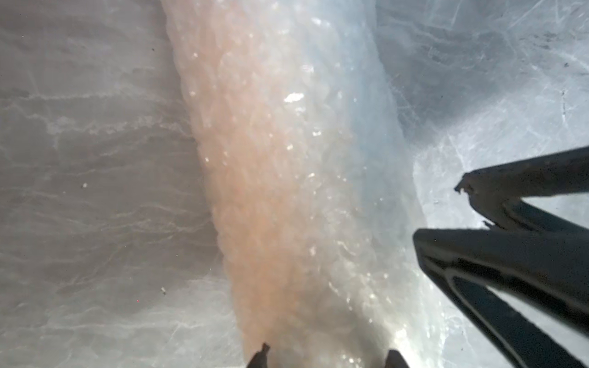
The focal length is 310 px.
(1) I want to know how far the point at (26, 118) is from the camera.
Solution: 5.3 inches from the camera.
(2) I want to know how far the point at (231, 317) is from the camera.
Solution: 5.7 inches from the camera.
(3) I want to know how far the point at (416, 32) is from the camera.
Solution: 5.8 inches from the camera.
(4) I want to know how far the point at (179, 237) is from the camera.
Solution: 5.6 inches from the camera.
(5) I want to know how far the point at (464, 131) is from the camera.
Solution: 5.9 inches from the camera.
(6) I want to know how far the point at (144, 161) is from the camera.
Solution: 5.5 inches from the camera.
